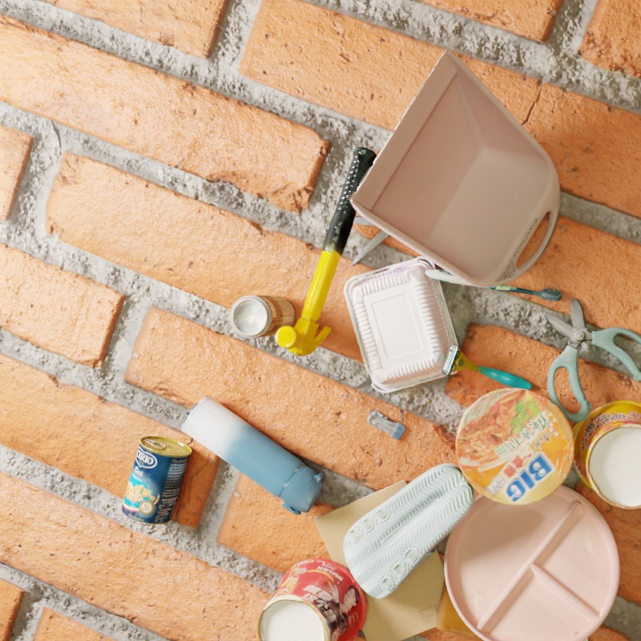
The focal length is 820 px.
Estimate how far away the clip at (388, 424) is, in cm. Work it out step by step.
Edges: (368, 414), (403, 434)
Real size across the line of sight ≈ 5.6 cm
Apparent size = √((403 - 368)² + (434 - 414)²) = 40 px
Distance from the camera = focal length · real size / apparent size = 820 · 5.6 / 40 = 114.8 cm
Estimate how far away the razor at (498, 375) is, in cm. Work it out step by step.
Edges: (449, 348), (531, 388)
Real size across the line of sight ≈ 12.6 cm
Apparent size = √((531 - 449)² + (388 - 348)²) = 91 px
Distance from the camera = focal length · real size / apparent size = 820 · 12.6 / 91 = 113.5 cm
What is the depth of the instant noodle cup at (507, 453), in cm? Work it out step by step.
Edges: (455, 446), (574, 446)
Real size across the line of sight ≈ 15.8 cm
Apparent size = 574 - 455 = 119 px
Distance from the camera = focal length · real size / apparent size = 820 · 15.8 / 119 = 108.9 cm
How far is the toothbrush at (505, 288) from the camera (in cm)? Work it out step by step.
Edges: (426, 273), (562, 296)
Real size across the line of sight ≈ 18.9 cm
Apparent size = √((562 - 426)² + (296 - 273)²) = 138 px
Distance from the camera = focal length · real size / apparent size = 820 · 18.9 / 138 = 112.3 cm
